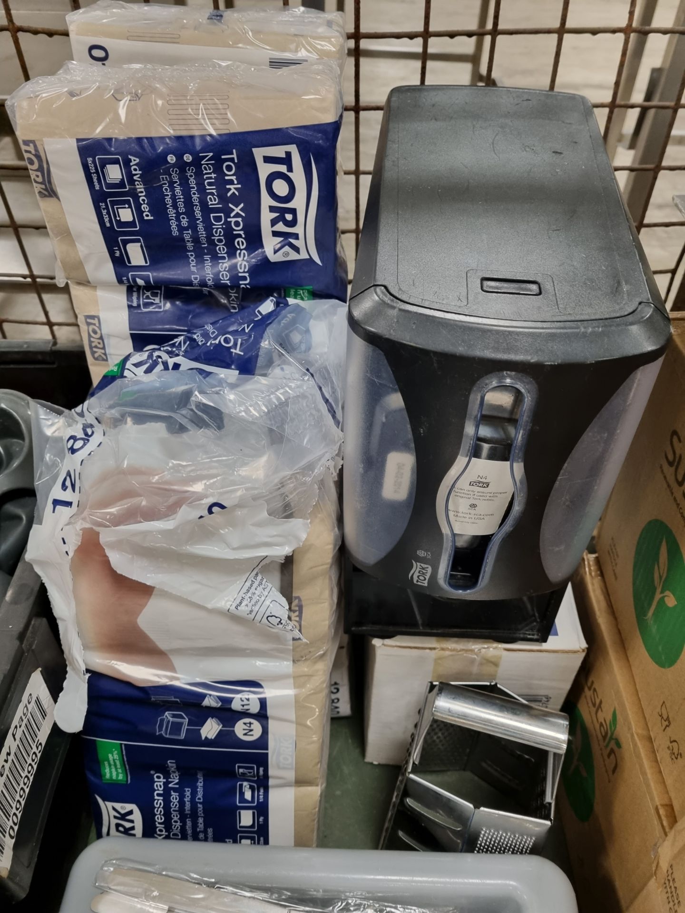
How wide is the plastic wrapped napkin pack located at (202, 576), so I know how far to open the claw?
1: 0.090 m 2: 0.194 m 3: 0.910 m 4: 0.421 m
2
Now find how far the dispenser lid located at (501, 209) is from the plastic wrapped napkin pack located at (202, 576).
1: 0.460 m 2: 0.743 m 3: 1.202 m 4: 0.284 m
4
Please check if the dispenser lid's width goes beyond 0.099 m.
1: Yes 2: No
1
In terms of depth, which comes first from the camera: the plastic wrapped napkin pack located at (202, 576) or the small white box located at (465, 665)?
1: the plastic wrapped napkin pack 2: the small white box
1
